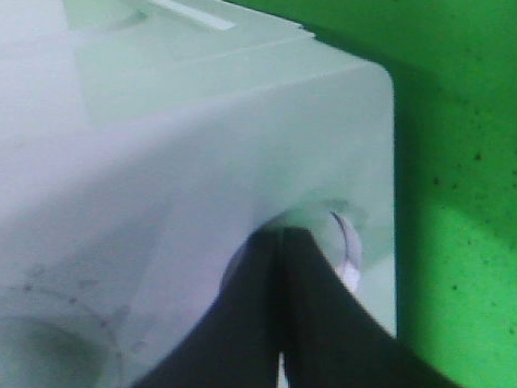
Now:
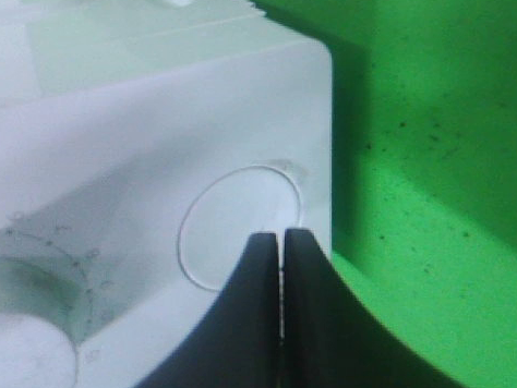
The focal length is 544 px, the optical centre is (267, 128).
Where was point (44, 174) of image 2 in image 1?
[66, 222]
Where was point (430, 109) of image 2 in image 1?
[512, 140]
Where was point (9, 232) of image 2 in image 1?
[27, 289]
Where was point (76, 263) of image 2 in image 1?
[104, 323]
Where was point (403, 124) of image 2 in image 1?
[478, 158]
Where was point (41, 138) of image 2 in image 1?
[63, 181]
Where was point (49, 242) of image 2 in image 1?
[73, 299]
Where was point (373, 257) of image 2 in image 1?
[443, 310]
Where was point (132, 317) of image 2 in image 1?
hidden
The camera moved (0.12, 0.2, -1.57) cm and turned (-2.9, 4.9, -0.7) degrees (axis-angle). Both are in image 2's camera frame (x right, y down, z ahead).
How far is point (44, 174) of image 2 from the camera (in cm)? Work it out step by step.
Match in image 1: (66, 222)
Lens distortion: small
With the camera's turn undone = (66, 222) rotated by (2.9, -4.9, 0.7) degrees = (12, 194)
Shift in x = 12 − 44 = -32 px
Pixels from centre = 12 − 267 = -255 px
Depth = (focal length × move right − pixels from centre × move ahead) / shift = (544 × 0.12 − (-255) × (-1.57)) / (-32) = (65.28 − 400.35) / (-32) = -335.07 / (-32) = 10.5 cm
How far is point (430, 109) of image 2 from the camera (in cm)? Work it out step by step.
Match in image 1: (512, 140)
Lens distortion: small
With the camera's turn undone = (512, 140) rotated by (2.9, -4.9, 0.7) degrees = (458, 115)
Shift in x = 458 − 430 = 28 px
Pixels from centre = 458 − 267 = 191 px
Depth = (focal length × move right − pixels from centre × move ahead) / shift = (544 × 0.12 − 191 × (-1.57)) / 28 = (65.28 − (-299.87)) / 28 = 365.15 / 28 = 13.0 cm
